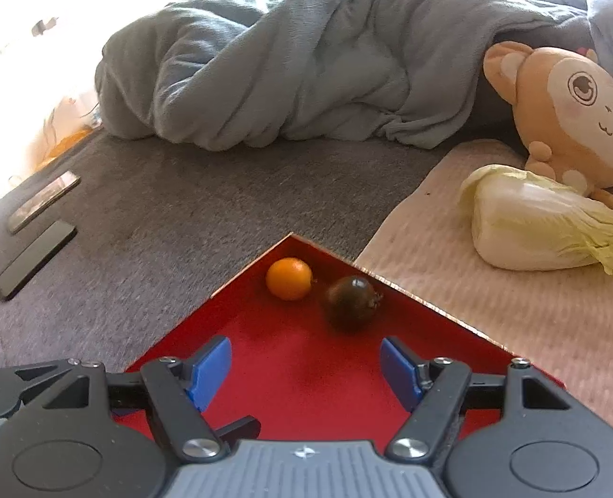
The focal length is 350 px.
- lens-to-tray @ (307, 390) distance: 9 inches
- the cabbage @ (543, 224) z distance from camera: 9 inches
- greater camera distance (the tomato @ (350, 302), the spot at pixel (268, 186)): the spot at pixel (268, 186)
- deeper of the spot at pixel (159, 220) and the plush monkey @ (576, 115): the spot at pixel (159, 220)
